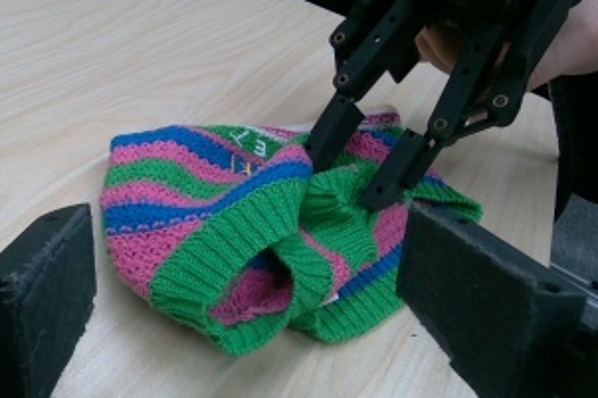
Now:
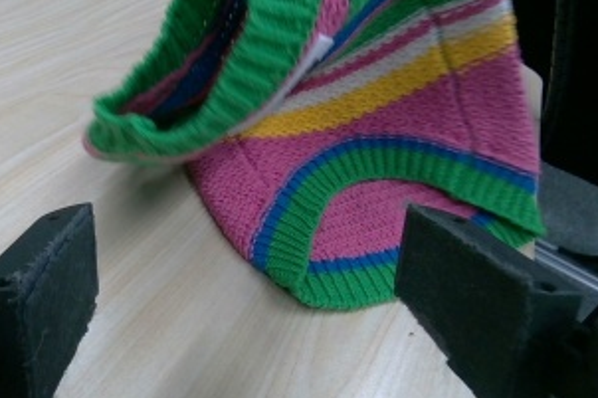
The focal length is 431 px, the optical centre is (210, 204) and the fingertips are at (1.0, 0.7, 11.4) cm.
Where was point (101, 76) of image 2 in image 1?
[143, 104]
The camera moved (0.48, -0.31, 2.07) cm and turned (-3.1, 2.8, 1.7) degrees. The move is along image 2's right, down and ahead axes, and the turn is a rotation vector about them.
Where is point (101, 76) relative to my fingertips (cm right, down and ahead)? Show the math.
Same point in image 1: (143, 104)
Lens distortion: small
Corrected for the turn = (143, 104) rotated by (3.1, -2.8, -1.7) degrees = (117, 80)
Disparity in x = 117 − 101 = 16 px
Pixels from centre = 117 − 210 = -93 px
Depth = (focal length × move right − pixels from centre × move ahead) / disparity = (431 × 0.48 − (-93) × 2.07) / 16 = (206.88 − (-192.51)) / 16 = 399.39 / 16 = 25.0 cm
Right of the camera = (x − centre x) × depth / focal length = (101 − 210) × 25.0 / 431 = -6.3 cm
Down from the camera = (y − centre y) × depth / focal length = (76 − 204) × 25.0 / 431 = -7.4 cm
From the fingertips = (right, down, depth) − fingertips = (-6.3, -7.4, 25.0) − (1.0, 0.7, 11.4) = (-7.3, -8.1, 13.6) cm
Between the fingers? no
